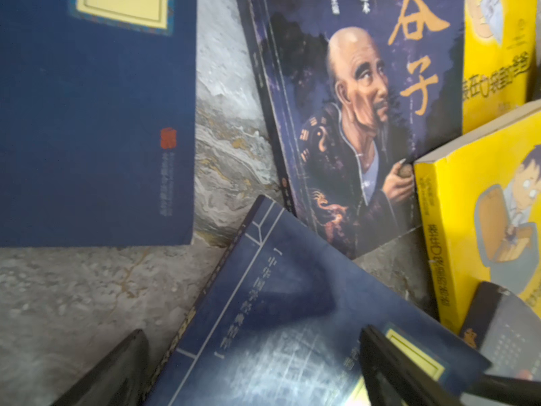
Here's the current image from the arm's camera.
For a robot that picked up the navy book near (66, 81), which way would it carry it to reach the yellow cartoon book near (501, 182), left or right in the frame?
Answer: Right.
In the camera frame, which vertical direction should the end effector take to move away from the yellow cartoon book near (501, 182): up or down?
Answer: Down.
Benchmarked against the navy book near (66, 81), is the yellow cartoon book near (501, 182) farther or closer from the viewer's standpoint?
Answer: Farther.
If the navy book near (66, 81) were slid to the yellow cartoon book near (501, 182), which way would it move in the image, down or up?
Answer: Down.
